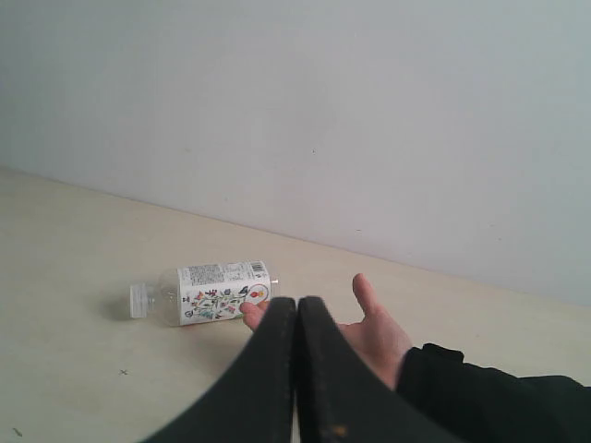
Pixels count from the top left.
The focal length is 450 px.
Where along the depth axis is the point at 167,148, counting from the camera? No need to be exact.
Roughly 0.82 m.
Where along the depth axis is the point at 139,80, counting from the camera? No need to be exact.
Roughly 0.78 m.
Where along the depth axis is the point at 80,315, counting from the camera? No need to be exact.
Roughly 0.57 m.
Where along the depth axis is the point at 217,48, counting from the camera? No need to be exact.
Roughly 0.72 m.
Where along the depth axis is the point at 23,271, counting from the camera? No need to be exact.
Roughly 0.64 m.
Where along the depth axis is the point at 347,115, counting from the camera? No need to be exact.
Roughly 0.70 m.
